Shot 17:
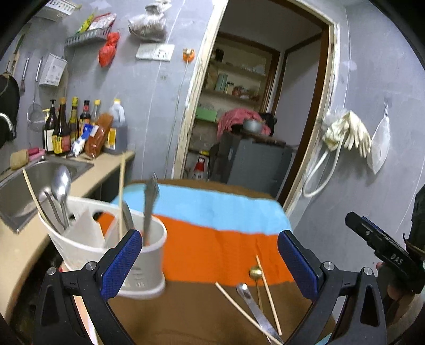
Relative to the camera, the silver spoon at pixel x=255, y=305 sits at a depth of 212 mm.
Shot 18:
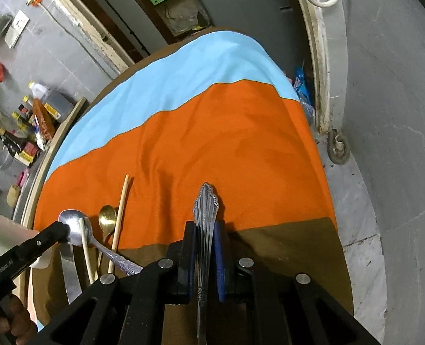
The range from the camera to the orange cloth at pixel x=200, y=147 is 165 mm.
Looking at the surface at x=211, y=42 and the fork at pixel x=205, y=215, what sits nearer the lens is the fork at pixel x=205, y=215.
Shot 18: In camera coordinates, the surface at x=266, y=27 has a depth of 731 mm.
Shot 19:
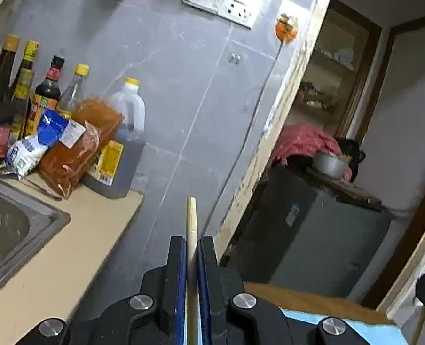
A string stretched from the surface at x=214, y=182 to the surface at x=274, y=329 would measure 625 mm.
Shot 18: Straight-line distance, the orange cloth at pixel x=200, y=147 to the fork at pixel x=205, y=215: 65 mm.
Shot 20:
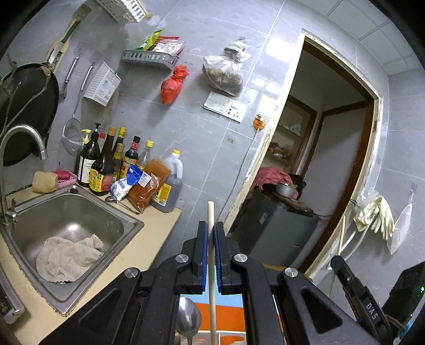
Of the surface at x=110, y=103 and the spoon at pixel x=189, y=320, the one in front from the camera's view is the spoon at pixel x=189, y=320.
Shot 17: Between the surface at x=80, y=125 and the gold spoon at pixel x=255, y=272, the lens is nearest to the gold spoon at pixel x=255, y=272.
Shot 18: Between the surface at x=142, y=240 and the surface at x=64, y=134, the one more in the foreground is the surface at x=142, y=240.
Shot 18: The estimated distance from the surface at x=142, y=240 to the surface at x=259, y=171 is 106 mm.
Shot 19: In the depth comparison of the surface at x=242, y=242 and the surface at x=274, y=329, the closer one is the surface at x=274, y=329.
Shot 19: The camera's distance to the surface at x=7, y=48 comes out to 407 mm.
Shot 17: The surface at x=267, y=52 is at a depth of 1454 mm.
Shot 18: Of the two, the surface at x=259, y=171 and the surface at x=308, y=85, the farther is the surface at x=308, y=85.
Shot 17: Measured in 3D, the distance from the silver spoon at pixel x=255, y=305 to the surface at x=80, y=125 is 940 mm.
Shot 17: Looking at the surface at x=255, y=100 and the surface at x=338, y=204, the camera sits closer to the surface at x=338, y=204.
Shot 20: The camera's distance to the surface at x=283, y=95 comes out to 615 mm.
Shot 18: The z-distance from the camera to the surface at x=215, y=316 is 87 mm.
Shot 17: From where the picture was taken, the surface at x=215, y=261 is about 294 mm away.
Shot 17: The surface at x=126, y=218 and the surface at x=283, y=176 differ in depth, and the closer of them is the surface at x=126, y=218.
